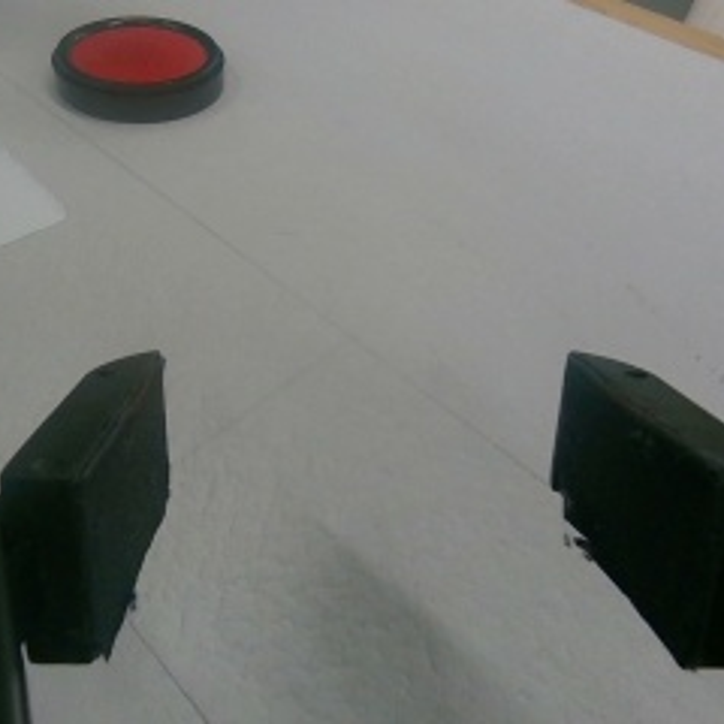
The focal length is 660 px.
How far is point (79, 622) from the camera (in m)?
0.07
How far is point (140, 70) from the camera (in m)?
0.26
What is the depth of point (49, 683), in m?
0.12
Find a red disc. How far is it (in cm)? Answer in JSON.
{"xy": [134, 52], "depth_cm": 26.7}
